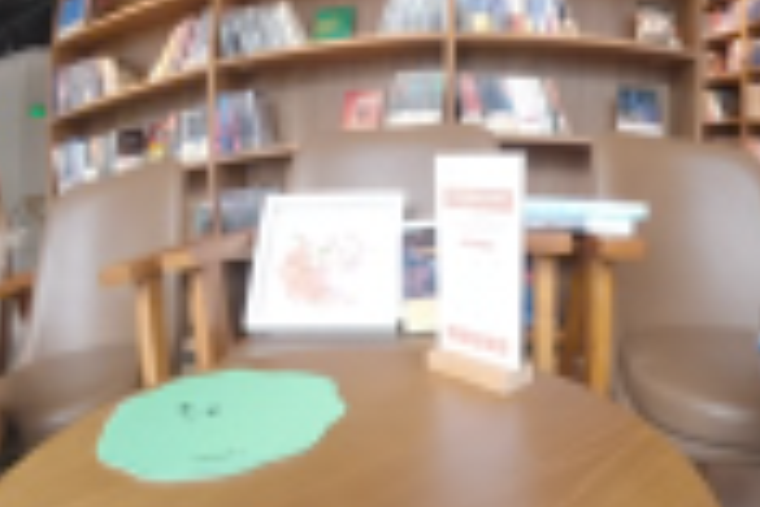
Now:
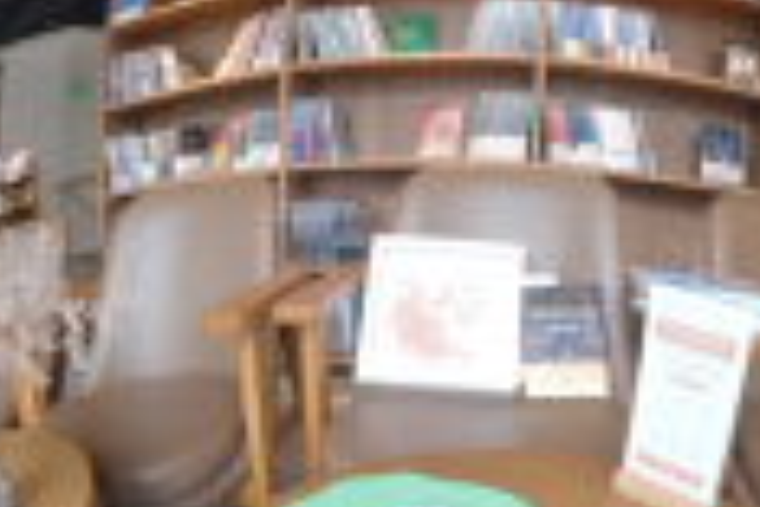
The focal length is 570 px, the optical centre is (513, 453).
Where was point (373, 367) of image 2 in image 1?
[262, 315]
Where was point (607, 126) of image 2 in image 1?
[517, 93]
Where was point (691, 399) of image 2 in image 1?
[482, 259]
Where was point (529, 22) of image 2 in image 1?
[439, 2]
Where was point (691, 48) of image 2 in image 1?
[605, 15]
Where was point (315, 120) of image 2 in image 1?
[239, 112]
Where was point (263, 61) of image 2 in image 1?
[192, 61]
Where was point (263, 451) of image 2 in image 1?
hidden
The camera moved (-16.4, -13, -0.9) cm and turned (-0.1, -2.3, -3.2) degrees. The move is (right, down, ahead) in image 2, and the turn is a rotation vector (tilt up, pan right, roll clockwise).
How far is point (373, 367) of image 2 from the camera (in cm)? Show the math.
In image 1: (262, 315)
Lens distortion: too large to triangulate
Depth by eye ~ 100.9 cm
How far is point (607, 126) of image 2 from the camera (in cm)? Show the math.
In image 1: (517, 93)
Lens distortion: too large to triangulate
Depth by eye ~ 168.8 cm
